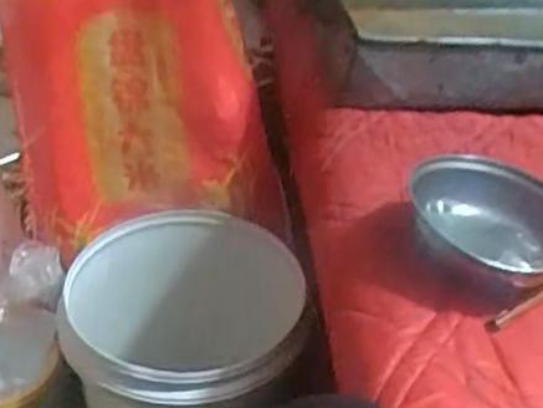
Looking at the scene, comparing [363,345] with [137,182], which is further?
[137,182]

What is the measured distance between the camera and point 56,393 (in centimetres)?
87.8

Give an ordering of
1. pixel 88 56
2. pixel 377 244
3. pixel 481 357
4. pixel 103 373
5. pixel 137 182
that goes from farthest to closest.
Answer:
pixel 137 182 → pixel 88 56 → pixel 103 373 → pixel 377 244 → pixel 481 357

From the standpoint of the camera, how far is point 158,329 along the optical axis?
105.1 centimetres

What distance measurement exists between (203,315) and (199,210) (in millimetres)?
167

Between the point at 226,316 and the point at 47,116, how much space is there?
1.212 feet

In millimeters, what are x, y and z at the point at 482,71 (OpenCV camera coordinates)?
(214, -134, 754)

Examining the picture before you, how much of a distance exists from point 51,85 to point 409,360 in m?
0.67

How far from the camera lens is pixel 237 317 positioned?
105.0 cm

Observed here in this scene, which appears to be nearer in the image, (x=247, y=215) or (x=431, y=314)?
(x=431, y=314)

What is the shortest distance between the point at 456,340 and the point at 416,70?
1.082ft

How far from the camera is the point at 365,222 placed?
2.206 feet

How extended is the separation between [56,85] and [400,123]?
1.502 feet

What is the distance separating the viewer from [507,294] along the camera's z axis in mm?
558

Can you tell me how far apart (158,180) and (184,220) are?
0.06 metres

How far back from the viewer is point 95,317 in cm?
100.9

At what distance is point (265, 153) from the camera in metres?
0.98

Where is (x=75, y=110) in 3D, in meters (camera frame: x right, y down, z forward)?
(-0.249, -0.119, 0.954)

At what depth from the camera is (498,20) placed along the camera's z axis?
3.117 ft

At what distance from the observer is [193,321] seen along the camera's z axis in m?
1.05

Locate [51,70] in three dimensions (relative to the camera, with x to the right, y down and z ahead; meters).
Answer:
(-0.285, -0.173, 0.975)

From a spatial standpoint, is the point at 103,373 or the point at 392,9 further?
the point at 392,9

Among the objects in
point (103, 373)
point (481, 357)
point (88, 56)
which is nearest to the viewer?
point (481, 357)
